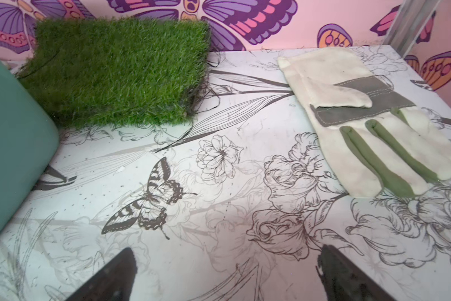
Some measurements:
**Question:** To aim straight at the teal bin at x=10, y=133, how far up or down in the gripper's frame should the gripper travel?
**Answer:** Up 0.7 in.

**Question:** Where does the teal bin at x=10, y=133 sit, left or right, with respect to the gripper?
**Answer:** Left.

**Question:** In the approach direction, what's the distance between the fingertips and the teal bin at x=10, y=133?
**Answer:** 4.3 in.

